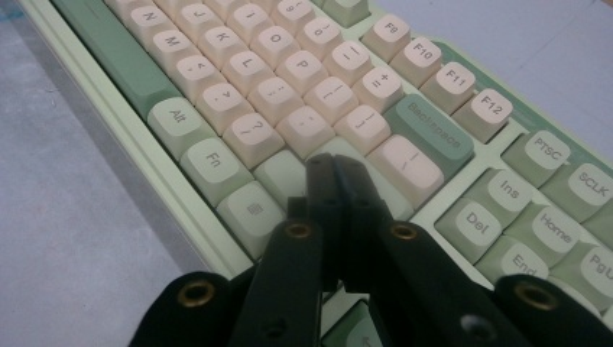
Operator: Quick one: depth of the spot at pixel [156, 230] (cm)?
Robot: 12.3
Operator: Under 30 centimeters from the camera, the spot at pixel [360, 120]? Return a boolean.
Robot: True
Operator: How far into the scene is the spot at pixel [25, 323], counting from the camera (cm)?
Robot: 10.3
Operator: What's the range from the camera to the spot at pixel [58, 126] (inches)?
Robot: 5.5
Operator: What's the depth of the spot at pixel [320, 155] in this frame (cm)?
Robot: 11.5
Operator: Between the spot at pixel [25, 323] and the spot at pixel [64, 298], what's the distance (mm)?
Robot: 12
